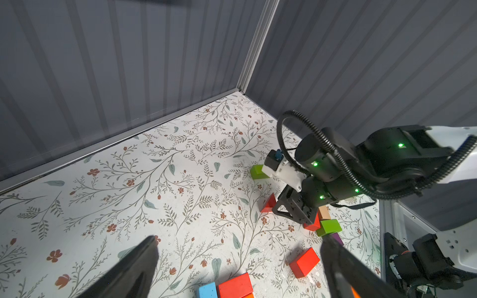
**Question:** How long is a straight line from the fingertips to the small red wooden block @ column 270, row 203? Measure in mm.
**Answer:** 344 millimeters

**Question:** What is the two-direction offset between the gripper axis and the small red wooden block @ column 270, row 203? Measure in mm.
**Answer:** 82 millimeters right; 217 millimeters down

